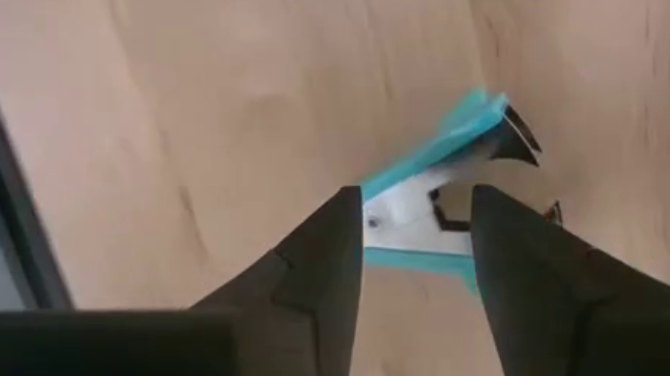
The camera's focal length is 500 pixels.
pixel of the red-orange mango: no red-orange mango visible
